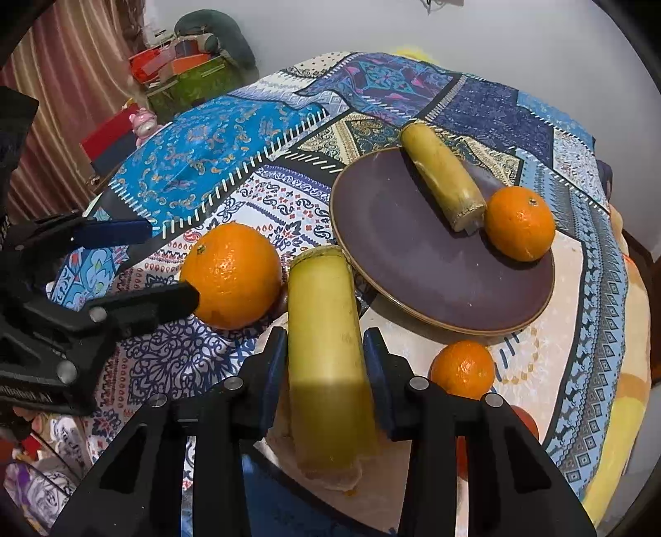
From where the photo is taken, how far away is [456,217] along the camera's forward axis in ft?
0.54

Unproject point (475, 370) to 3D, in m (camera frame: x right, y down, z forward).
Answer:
(0.077, 0.049, 0.106)

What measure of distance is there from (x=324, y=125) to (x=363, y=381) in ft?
0.97

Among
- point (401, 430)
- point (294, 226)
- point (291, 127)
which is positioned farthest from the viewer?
point (291, 127)

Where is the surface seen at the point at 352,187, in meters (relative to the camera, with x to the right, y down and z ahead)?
(0.023, -0.068, 0.194)

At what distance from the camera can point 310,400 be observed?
0.301 feet

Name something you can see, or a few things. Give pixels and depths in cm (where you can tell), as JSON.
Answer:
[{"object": "orange", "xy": [520, 222], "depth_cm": 13.9}, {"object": "dark purple plate", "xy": [413, 256], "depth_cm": 17.3}, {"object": "red fruit", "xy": [525, 421]}, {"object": "pink toy", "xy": [141, 120], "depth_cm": 59.4}]

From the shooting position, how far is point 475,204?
153mm

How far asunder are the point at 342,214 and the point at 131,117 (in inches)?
38.08

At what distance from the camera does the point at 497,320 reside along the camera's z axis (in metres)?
0.13

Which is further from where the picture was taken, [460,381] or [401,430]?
[460,381]

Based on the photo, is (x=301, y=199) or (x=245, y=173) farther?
(x=245, y=173)

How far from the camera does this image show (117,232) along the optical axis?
127 mm

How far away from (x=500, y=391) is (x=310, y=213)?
193mm

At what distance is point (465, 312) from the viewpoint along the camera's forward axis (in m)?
0.14

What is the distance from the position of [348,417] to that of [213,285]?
92mm

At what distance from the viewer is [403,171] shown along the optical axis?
0.22 metres

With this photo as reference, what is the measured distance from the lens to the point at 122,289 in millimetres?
160
